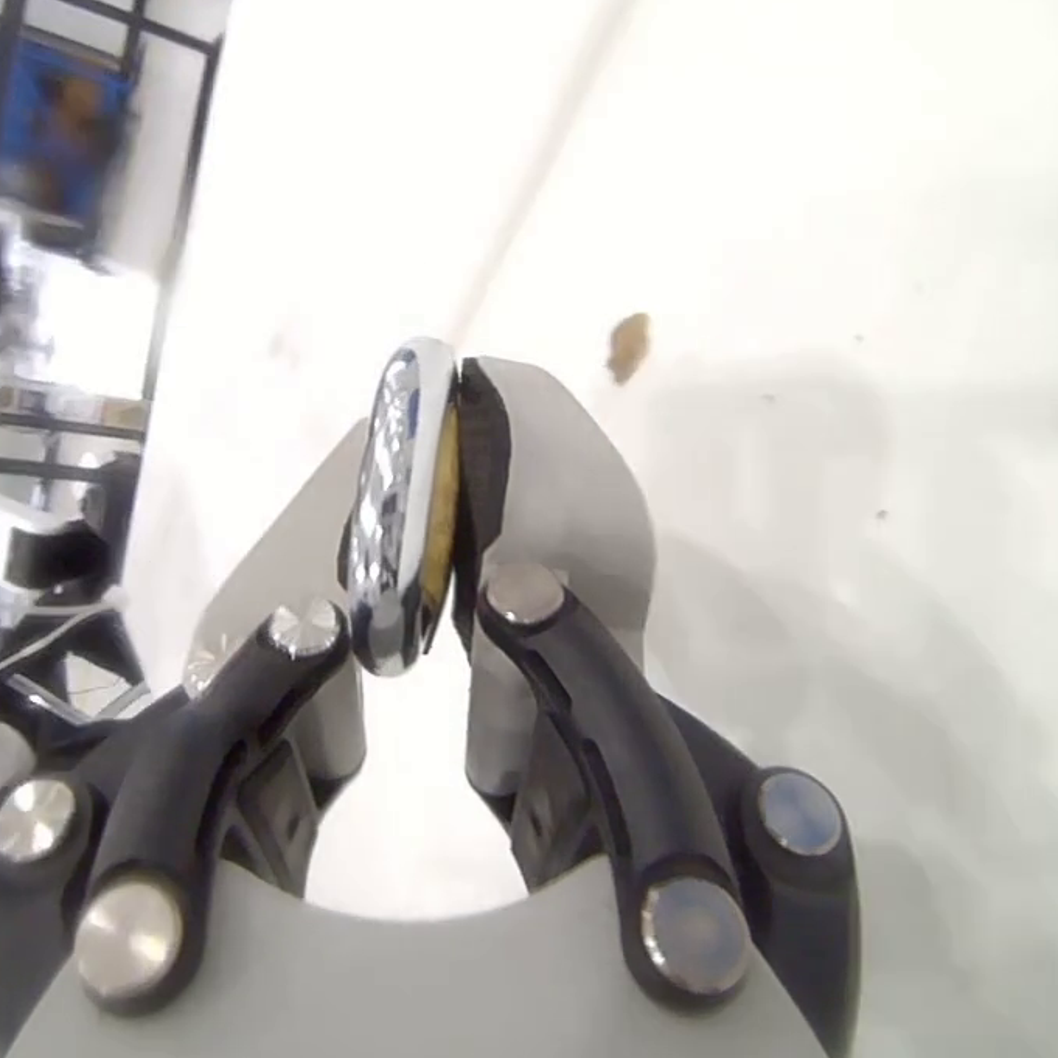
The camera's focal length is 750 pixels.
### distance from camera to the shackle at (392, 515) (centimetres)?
I'd estimate 9.2 cm.

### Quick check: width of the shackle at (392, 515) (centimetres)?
It's about 1.3 cm across.

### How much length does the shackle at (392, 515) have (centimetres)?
Estimated 4.4 cm.

